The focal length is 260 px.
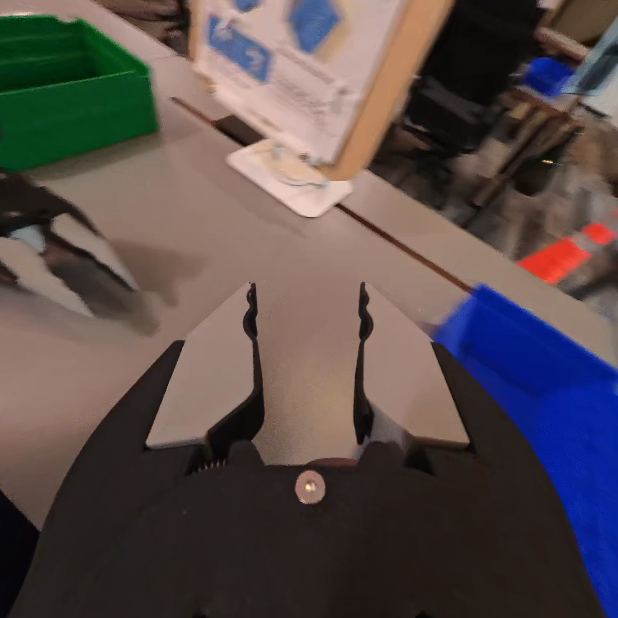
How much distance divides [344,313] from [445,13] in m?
0.343

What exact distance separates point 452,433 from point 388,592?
3.6cm

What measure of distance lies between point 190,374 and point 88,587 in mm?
45

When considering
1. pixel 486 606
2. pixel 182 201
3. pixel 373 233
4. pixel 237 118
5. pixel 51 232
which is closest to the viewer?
pixel 486 606

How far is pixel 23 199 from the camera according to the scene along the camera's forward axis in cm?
25.5

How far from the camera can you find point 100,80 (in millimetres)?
398

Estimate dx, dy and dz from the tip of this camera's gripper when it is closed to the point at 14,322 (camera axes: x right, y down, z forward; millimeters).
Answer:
(-339, 30, 146)

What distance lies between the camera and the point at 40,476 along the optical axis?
0.789ft

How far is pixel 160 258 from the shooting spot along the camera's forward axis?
382 mm

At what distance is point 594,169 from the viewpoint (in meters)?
3.168

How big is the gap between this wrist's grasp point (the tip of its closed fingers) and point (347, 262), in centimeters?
32.4

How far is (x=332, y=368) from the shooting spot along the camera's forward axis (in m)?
0.356

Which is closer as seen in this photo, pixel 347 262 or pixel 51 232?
pixel 51 232

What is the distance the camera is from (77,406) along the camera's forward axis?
0.273 m

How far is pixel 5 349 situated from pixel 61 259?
0.411 feet

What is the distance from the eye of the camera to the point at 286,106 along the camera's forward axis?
368mm

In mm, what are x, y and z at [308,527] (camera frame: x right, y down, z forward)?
(0, 37, 45)

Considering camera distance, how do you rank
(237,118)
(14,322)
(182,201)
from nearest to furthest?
1. (14,322)
2. (182,201)
3. (237,118)

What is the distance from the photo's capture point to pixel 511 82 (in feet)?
4.326

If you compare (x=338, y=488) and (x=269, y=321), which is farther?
(x=269, y=321)

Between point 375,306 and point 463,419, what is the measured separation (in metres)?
0.054

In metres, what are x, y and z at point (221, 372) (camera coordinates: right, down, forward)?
(-0.027, 0.019, 0.079)

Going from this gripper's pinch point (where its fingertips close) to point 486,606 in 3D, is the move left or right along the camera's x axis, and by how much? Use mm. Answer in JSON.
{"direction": "right", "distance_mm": 26}

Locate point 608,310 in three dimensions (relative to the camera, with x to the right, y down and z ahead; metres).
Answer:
(2.117, 0.008, 1.835)

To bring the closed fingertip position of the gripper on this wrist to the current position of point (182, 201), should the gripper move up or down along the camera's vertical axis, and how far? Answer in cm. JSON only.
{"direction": "up", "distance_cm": 17.1}

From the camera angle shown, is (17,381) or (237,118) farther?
(237,118)

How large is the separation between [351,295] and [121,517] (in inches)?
15.66
